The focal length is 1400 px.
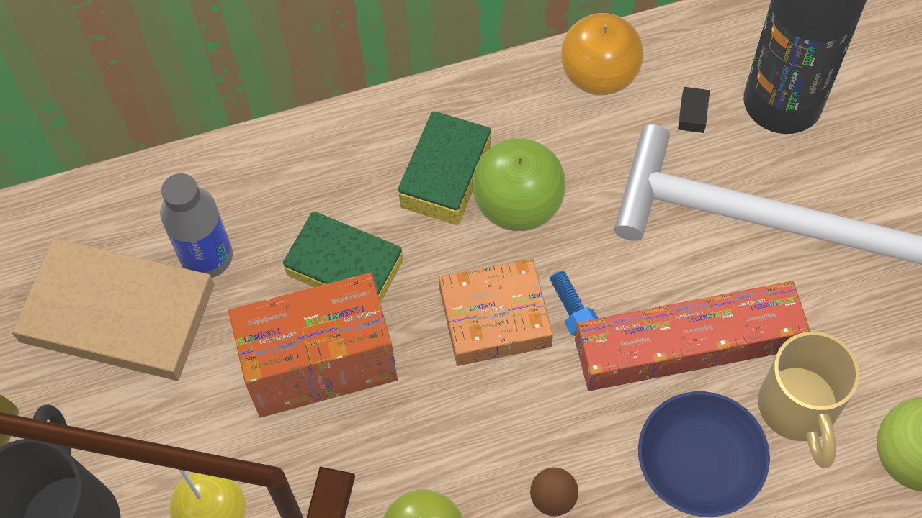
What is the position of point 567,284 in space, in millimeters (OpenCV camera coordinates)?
(94, 23, 1234)

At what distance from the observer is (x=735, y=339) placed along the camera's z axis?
1.19 metres

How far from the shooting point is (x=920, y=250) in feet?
4.06

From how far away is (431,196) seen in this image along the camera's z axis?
1.26 meters

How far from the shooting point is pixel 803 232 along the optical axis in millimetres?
1257

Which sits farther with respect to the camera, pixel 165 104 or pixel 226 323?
pixel 165 104

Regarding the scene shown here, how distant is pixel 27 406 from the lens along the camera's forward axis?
3.977 feet

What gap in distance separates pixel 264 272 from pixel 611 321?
317 mm

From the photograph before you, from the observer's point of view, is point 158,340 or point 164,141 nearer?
point 158,340

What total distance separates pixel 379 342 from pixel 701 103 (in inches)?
15.92

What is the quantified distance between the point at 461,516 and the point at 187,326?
0.973ft

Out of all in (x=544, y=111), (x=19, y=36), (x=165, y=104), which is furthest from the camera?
(x=165, y=104)

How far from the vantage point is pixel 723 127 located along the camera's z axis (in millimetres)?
1324

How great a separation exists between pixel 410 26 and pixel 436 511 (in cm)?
71.6

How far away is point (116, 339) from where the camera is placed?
1213mm

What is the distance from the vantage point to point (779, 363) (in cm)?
118.2

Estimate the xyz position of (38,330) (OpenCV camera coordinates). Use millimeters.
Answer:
(-368, 63, 1218)
